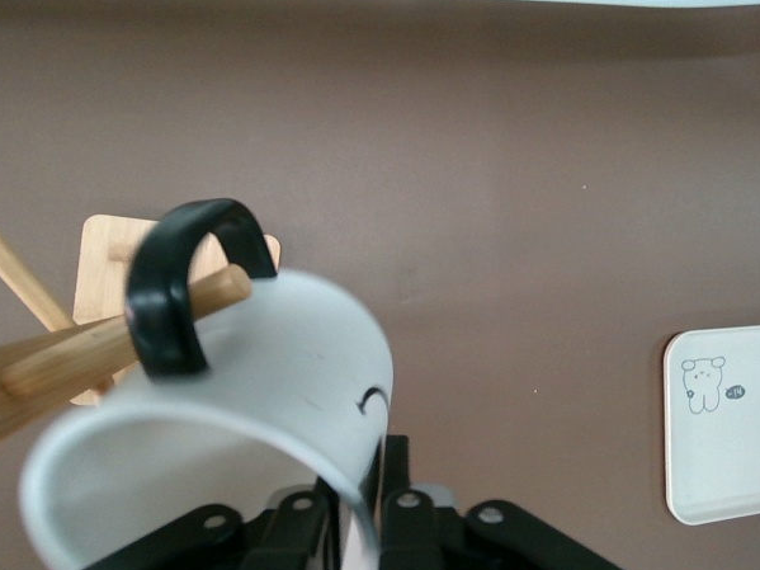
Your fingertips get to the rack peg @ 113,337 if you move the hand 0.069 m left, 0.048 m up and 0.025 m back.
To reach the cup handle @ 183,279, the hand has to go left.
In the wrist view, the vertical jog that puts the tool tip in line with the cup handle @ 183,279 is 0.067 m up.
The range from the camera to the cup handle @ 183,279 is 0.105 m.
